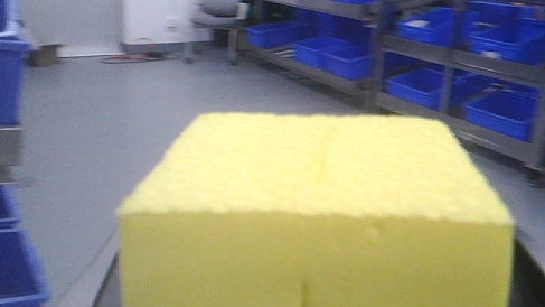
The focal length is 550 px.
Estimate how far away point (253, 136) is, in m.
0.10
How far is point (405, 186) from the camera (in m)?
0.08
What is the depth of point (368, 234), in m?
0.07
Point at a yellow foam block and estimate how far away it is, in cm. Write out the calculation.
Pixel: (318, 238)
Edges: (120, 253), (511, 253)
Size in pixels = 511 - 120 = 391 px
Physical size: about 5.2 cm
Depth = focal length * physical size / size in pixels = 550 * 5.2 / 391 = 7.3 cm
